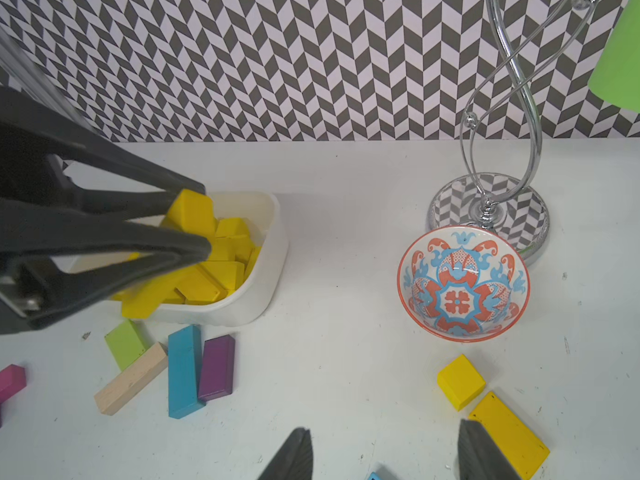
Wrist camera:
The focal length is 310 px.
Where is the yellow block at (x=523, y=448) left-right relative to the gripper fingers, and how far?
12.5 centimetres to the right
What lateral offset separates the patterned bowl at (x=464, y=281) from the gripper's fingertips?
10.5 centimetres to the right
Estimate how much forward motion is left before the fingertips draw even with the patterned bowl.
23.3 centimetres
